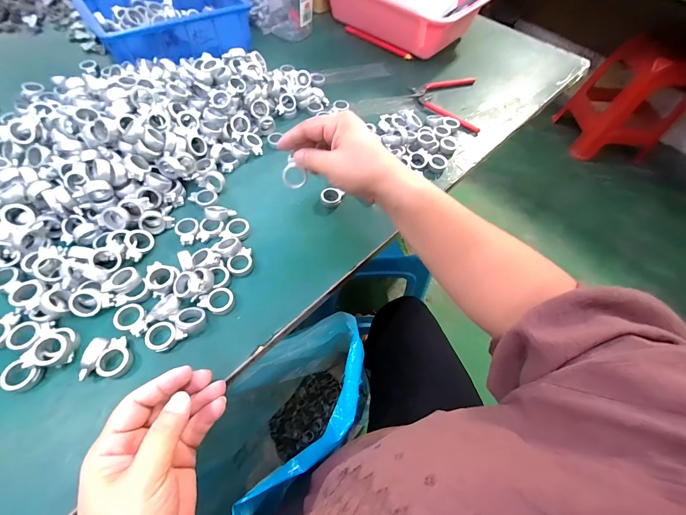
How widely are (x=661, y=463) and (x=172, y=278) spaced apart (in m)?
0.36

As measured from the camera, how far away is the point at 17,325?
274 millimetres

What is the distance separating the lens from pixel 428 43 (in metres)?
0.54

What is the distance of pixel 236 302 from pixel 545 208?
63.81 inches

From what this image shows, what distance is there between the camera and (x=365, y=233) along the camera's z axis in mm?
384

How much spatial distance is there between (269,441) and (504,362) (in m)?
0.61

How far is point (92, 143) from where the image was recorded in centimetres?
33.6

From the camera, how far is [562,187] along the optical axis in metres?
1.47

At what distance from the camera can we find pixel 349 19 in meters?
0.62

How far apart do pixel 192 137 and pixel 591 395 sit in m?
0.46

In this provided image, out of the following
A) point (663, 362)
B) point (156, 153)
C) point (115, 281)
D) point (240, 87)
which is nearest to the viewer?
point (663, 362)

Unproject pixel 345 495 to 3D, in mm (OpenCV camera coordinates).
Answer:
(2, 167, 211)

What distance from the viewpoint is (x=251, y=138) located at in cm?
42.2

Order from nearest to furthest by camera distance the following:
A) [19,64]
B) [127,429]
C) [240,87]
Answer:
[127,429] < [240,87] < [19,64]

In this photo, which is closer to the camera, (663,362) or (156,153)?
(663,362)

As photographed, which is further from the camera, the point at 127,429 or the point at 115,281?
the point at 115,281

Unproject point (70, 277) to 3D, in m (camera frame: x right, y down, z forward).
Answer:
(-0.265, 0.019, 0.294)

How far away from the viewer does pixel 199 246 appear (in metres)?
0.34

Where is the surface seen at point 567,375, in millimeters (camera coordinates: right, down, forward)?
(151, 79, 202)

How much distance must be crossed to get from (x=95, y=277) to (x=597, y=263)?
1872 mm

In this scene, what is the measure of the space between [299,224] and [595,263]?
168.1 centimetres

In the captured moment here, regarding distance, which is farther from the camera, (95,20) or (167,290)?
(95,20)

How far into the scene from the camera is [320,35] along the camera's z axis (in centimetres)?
62.5
